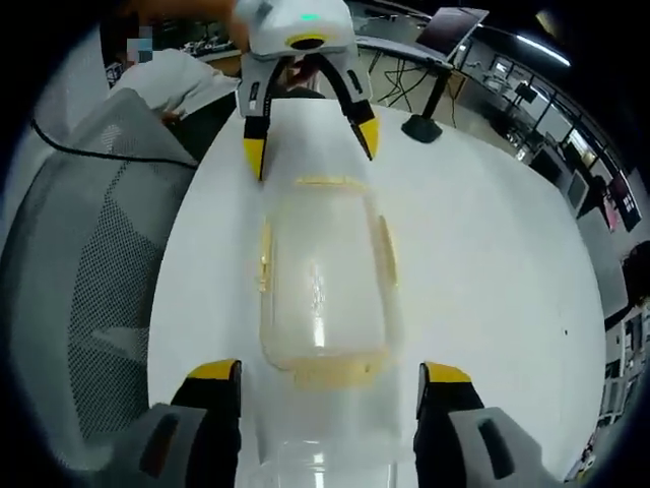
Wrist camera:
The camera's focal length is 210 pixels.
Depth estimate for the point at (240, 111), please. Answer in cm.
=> ~15.2 centimeters
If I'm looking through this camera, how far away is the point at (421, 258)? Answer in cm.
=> ~20.2 centimeters
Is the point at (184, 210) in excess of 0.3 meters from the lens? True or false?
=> False
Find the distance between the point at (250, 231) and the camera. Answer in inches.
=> ~7.7 inches
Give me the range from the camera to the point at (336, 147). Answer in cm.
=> ~26.5 centimeters
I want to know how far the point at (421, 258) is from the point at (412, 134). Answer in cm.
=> ~24.4 centimeters
